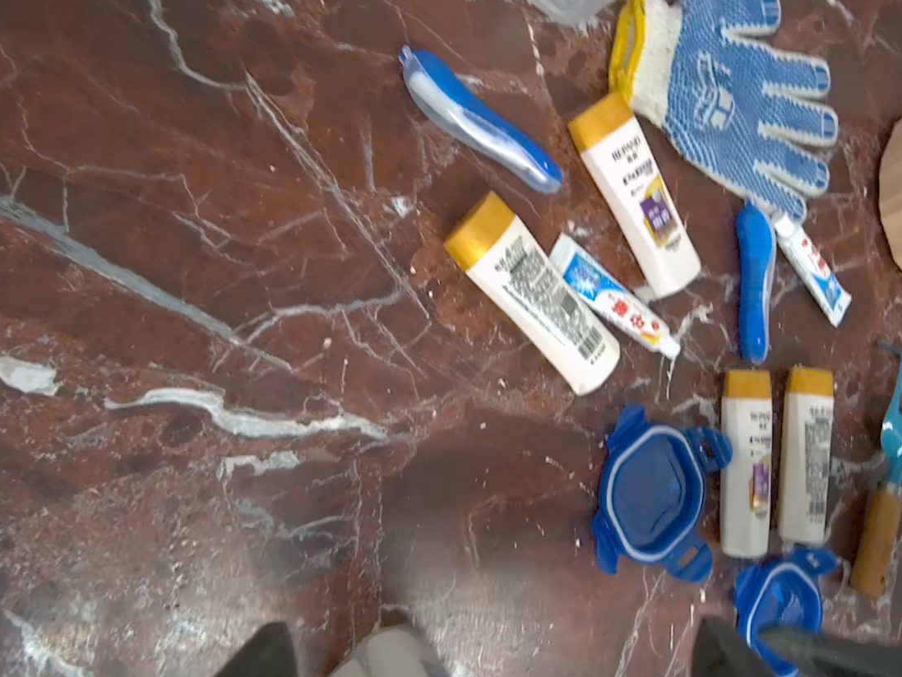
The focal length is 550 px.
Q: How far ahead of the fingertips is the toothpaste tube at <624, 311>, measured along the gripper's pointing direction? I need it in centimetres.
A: around 25.2 centimetres
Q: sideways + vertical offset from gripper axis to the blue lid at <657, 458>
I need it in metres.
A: 0.112 metres right, 0.149 metres down
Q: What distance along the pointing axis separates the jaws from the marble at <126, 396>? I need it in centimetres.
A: around 14.5 centimetres
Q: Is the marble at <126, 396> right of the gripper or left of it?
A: left
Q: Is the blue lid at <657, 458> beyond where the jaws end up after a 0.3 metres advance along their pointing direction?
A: nope
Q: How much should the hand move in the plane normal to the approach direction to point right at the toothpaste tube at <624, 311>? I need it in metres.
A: 0.083 metres right, 0.056 metres down
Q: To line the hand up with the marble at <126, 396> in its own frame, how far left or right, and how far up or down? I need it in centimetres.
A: 16.2 centimetres left, 4.6 centimetres down
